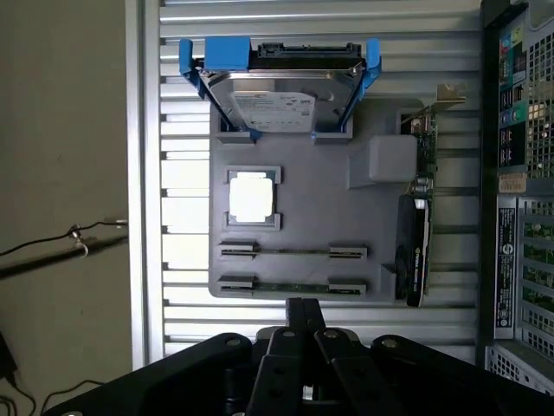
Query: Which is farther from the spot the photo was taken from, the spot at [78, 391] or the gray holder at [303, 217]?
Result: The spot at [78, 391].
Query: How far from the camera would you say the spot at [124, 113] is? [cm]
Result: 122.9 cm.
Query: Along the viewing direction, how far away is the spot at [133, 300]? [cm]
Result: 37.1 cm.
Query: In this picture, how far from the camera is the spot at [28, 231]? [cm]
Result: 129.0 cm.
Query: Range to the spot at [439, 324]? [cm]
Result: 35.6 cm.
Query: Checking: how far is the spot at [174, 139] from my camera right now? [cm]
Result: 36.4 cm.
